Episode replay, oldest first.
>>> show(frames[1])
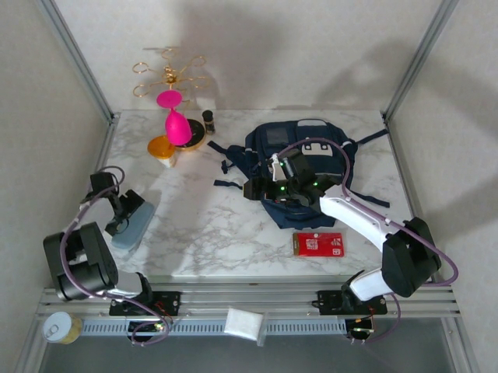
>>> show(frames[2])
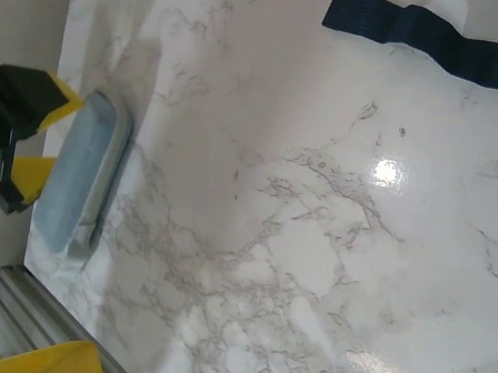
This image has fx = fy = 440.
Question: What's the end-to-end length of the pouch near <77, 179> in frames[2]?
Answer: 171 mm.

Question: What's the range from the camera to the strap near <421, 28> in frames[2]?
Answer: 228 mm.

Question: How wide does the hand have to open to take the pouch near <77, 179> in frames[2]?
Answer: 64 mm.

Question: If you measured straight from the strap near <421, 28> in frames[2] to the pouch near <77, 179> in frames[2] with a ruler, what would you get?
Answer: 353 mm.

